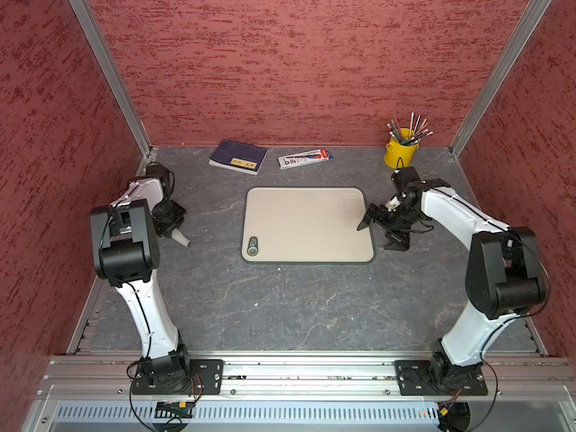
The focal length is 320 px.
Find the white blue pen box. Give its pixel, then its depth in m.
(313, 156), 1.187 m
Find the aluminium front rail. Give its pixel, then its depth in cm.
(277, 376), 76.9 cm
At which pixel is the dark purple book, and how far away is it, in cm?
(241, 157), 118.9 cm
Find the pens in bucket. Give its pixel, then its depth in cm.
(418, 129), 110.5 cm
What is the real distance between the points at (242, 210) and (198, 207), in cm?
14.7
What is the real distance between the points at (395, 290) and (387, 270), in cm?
6.0
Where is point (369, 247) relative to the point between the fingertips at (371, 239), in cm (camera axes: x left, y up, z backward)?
-0.7, -3.4, -5.2
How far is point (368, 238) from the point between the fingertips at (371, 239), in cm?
7.1
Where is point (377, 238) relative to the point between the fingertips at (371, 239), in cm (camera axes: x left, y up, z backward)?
-3.7, -1.3, -7.4
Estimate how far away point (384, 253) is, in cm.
96.4
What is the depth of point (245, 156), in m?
1.202
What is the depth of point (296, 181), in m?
1.136
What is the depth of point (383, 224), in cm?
82.8
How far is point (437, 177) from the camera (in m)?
1.157
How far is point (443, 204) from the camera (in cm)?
62.4
